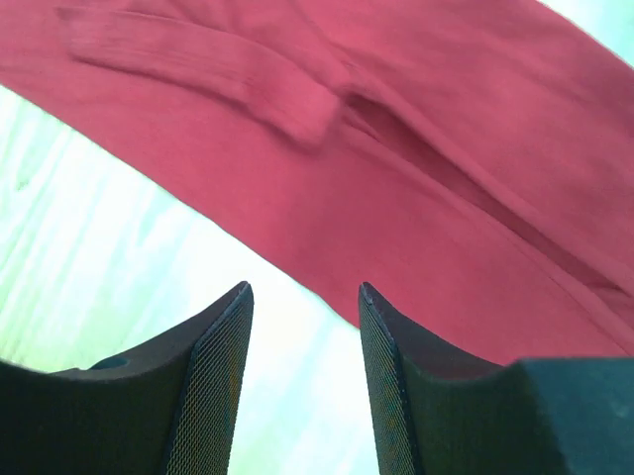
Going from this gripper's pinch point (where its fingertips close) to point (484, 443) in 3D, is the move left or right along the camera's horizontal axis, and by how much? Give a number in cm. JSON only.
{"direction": "right", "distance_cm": 2.5}

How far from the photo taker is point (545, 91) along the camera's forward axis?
0.253 metres

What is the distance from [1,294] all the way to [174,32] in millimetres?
224

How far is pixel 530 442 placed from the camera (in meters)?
0.035

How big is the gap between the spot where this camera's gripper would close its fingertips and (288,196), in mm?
127

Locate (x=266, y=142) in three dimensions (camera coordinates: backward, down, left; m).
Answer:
(-0.262, -0.067, 0.036)

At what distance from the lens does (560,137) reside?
256mm

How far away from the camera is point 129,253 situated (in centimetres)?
27.2

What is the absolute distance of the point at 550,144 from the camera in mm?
256

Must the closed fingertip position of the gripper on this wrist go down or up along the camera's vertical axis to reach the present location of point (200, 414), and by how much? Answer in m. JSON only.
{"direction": "down", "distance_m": 0.020}

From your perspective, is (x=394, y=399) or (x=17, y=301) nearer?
(x=394, y=399)

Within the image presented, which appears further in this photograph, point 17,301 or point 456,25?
point 17,301

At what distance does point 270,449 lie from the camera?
0.936 feet

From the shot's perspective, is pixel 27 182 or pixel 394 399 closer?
pixel 394 399

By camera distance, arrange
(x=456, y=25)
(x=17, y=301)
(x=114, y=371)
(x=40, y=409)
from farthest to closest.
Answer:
(x=17, y=301)
(x=456, y=25)
(x=114, y=371)
(x=40, y=409)

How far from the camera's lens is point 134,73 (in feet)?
0.855

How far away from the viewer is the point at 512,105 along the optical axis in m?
0.255

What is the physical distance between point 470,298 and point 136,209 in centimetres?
23.8

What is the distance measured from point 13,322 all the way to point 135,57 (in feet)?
0.687

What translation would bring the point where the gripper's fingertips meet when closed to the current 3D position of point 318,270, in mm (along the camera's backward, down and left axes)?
(-120, 1, -6)

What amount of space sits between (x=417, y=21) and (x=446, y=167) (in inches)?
3.83

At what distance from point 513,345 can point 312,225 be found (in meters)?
0.162

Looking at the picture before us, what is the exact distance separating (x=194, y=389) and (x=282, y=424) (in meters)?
0.224

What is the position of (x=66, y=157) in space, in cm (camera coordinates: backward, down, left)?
(-26.7, -5.9, 17.6)

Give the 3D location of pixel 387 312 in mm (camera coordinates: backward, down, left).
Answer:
(-112, 20, -20)

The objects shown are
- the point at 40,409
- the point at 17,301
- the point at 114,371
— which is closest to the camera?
the point at 40,409

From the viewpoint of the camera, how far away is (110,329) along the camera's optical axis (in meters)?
0.278
